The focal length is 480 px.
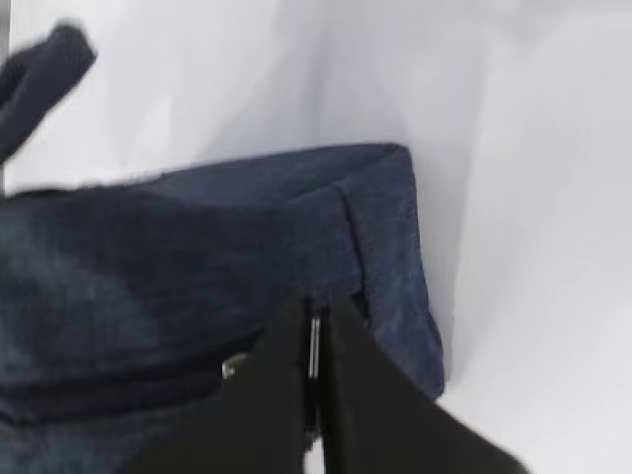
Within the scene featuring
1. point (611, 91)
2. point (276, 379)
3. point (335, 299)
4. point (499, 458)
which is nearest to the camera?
point (499, 458)

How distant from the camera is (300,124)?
321 millimetres

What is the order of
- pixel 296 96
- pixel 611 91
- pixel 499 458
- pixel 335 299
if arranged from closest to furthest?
pixel 499 458
pixel 335 299
pixel 611 91
pixel 296 96

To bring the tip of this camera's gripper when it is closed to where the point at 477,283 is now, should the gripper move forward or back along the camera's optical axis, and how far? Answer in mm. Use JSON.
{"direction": "forward", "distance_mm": 129}

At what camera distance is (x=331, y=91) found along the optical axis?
301 millimetres

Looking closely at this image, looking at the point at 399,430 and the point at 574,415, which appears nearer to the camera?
the point at 399,430

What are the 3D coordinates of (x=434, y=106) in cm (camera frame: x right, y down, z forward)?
(6.2, -6.0, 25.7)

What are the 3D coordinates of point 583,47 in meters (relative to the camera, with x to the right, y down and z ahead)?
(0.114, -0.073, 0.210)

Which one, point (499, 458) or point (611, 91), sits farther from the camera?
point (611, 91)

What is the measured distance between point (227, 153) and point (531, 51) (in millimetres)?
228

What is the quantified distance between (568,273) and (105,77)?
0.46 meters

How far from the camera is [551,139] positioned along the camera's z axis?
223mm

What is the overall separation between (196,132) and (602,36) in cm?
29.4

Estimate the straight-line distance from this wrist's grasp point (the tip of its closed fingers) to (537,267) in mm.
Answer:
151

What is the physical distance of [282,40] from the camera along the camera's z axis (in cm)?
32.7

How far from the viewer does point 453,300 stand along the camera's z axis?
260 mm

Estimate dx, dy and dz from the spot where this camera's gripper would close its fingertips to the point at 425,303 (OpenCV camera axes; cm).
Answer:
(5.7, 1.9, 13.2)

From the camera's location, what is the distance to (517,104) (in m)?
0.23

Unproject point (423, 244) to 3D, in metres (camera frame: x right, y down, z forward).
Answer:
(0.059, 0.014, 0.270)

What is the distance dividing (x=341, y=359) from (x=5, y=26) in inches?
32.80

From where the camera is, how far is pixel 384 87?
275mm

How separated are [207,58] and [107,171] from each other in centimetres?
20.2

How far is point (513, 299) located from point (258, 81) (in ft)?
0.73

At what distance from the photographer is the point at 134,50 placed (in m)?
0.45

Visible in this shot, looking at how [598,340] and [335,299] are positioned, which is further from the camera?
[598,340]

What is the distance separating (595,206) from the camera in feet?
0.70

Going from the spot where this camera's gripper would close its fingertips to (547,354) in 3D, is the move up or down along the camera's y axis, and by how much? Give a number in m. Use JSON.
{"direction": "down", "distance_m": 0.038}
